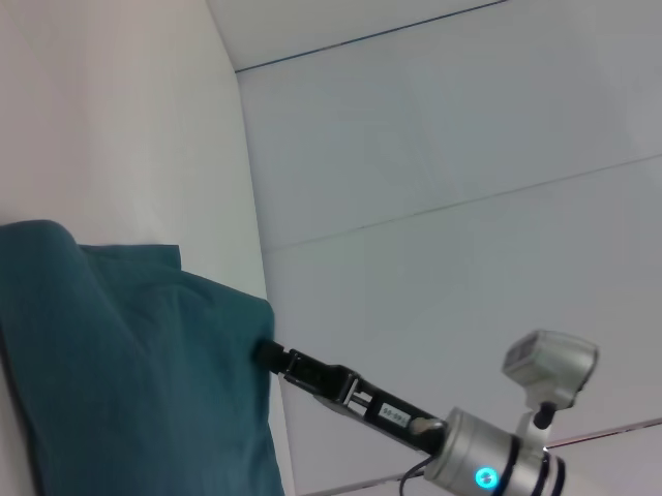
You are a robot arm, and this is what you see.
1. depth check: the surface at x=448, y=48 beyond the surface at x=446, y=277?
Yep
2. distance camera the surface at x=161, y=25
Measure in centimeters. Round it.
70 centimeters, roughly.
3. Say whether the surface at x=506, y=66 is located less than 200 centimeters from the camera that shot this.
Yep
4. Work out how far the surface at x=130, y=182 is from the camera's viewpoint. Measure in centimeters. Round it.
That's 48 centimeters.
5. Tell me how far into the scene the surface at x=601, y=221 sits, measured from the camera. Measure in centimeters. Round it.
Estimated at 89 centimeters.
